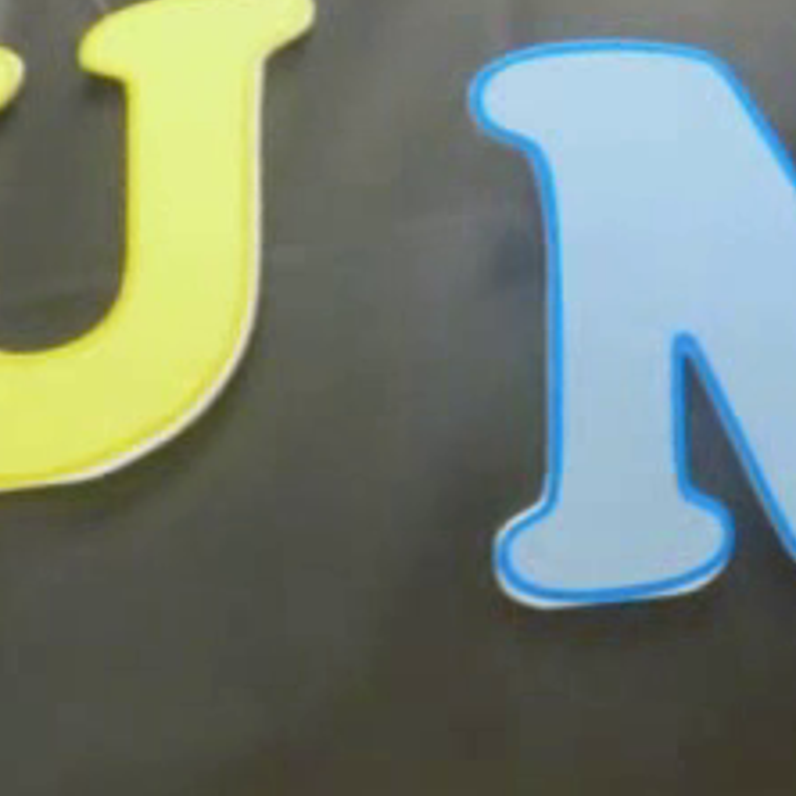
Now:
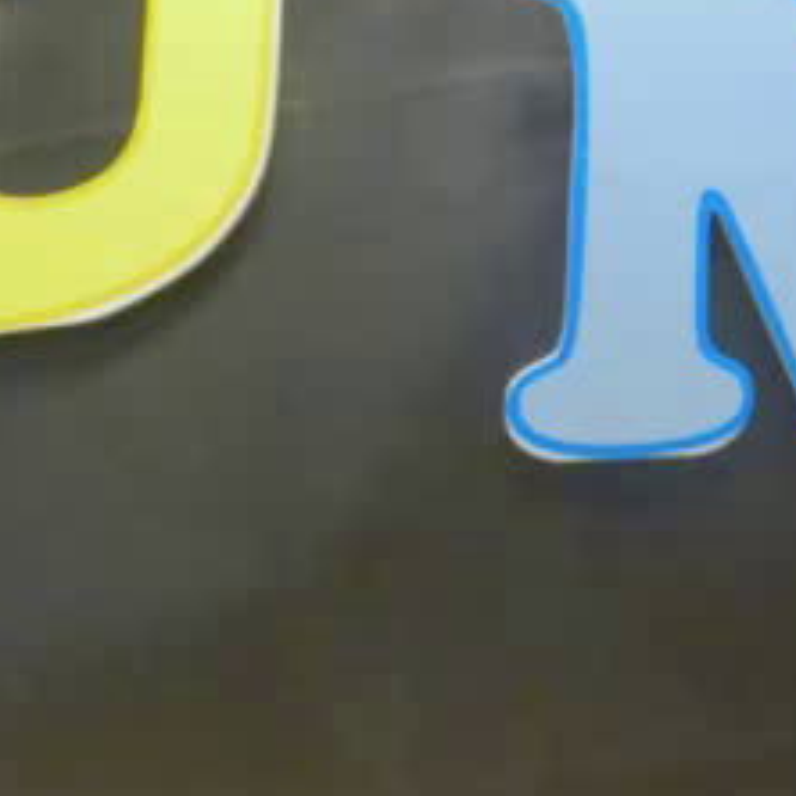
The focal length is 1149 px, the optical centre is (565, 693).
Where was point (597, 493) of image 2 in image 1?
[586, 633]
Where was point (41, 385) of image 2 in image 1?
[48, 537]
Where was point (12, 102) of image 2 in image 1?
[2, 253]
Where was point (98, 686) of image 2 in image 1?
out of view
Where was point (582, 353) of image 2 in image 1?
[566, 500]
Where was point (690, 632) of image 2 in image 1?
[682, 757]
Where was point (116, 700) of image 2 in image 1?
out of view
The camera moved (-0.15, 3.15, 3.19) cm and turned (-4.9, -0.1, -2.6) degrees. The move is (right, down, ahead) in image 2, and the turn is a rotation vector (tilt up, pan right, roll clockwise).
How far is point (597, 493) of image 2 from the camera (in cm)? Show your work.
Same point in image 1: (586, 633)
Lens distortion: too large to triangulate
Estimated depth ~ 70.0 cm
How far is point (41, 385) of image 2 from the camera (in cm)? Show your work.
Same point in image 1: (48, 537)
Lens distortion: too large to triangulate
Estimated depth ~ 66.3 cm
